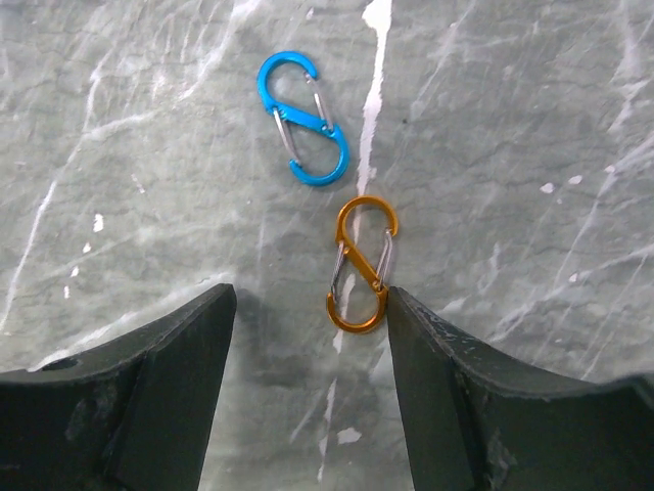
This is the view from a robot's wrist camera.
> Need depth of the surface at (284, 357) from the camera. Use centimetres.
15.6 centimetres.
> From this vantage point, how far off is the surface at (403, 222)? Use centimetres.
15.2 centimetres.
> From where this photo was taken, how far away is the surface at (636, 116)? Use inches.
5.8 inches.
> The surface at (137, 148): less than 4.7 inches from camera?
No.
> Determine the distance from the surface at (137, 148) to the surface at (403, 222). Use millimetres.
107 millimetres.
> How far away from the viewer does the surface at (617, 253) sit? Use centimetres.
14.9 centimetres.
